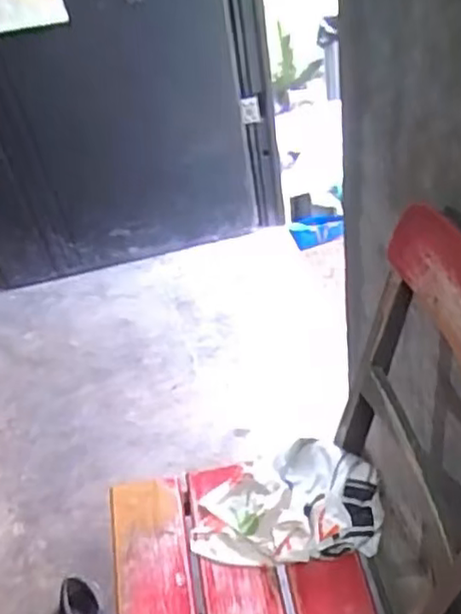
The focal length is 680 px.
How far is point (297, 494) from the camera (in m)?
1.022
